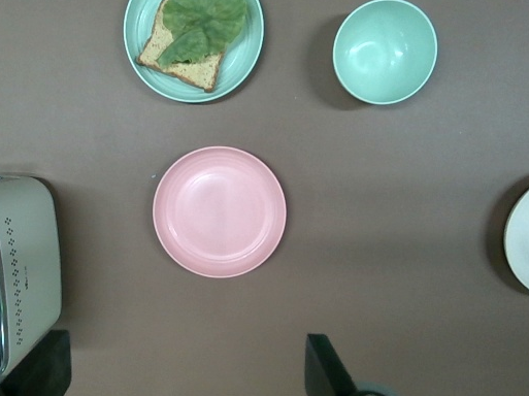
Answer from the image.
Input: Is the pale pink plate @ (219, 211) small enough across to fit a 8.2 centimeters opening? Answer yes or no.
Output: no
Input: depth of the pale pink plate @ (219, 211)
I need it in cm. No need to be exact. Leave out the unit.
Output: 62
